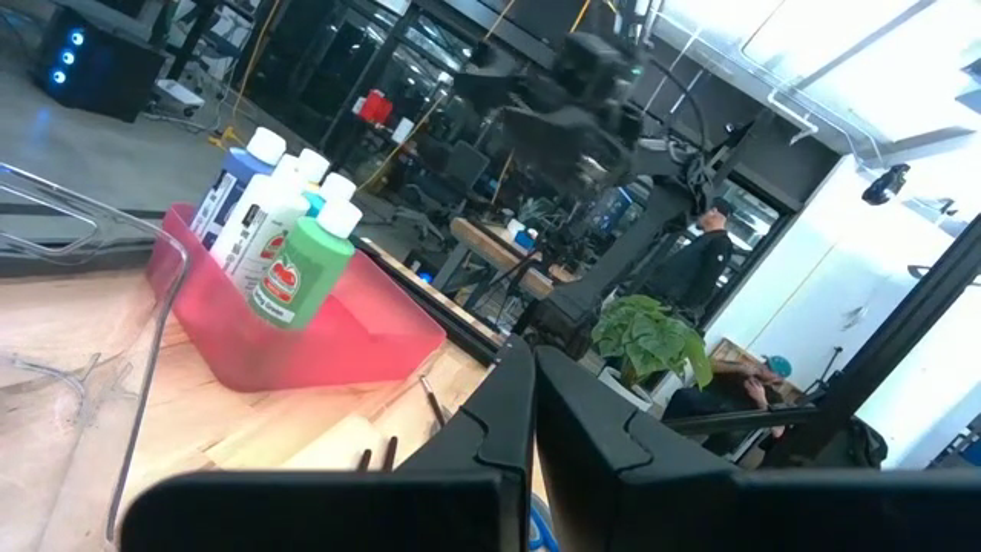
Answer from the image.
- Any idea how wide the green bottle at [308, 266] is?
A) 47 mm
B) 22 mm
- A
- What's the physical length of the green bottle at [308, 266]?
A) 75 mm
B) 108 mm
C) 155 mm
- B
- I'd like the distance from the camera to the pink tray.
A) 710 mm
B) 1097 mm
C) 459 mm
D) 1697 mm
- C
